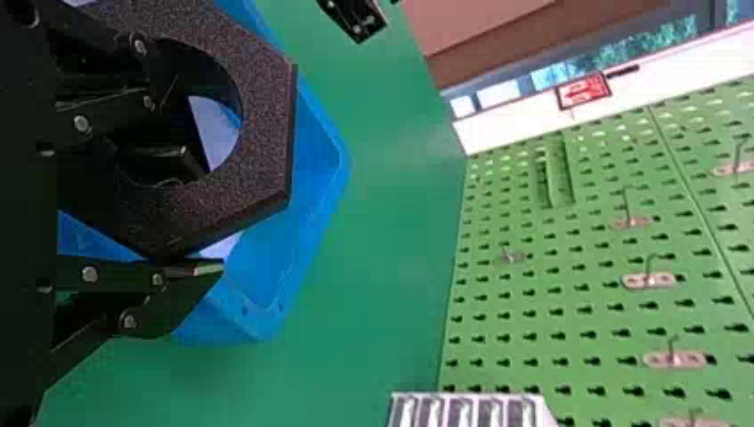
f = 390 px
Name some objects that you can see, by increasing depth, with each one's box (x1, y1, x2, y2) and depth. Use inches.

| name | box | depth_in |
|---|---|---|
| blue plastic bin | [59, 0, 349, 345] | 13.4 |
| metal pegboard hook | [622, 253, 676, 290] | 26.8 |
| green pegboard | [439, 109, 754, 427] | 29.1 |
| metal pegboard hook | [614, 185, 653, 231] | 31.0 |
| metal pegboard hook | [500, 242, 528, 265] | 34.4 |
| red sign | [557, 73, 612, 110] | 54.4 |

